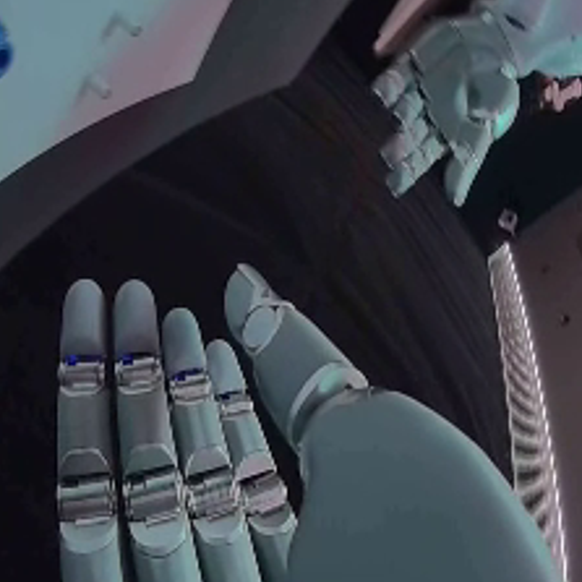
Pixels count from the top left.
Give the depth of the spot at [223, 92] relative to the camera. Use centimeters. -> 48.5cm.
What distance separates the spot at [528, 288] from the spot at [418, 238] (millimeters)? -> 1237mm.
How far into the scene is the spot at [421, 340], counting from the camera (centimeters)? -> 116.2cm.
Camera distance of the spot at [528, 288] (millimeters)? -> 2231mm.
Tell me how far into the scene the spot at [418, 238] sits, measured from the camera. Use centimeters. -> 167.1cm.
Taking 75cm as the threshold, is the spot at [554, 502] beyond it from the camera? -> Yes.
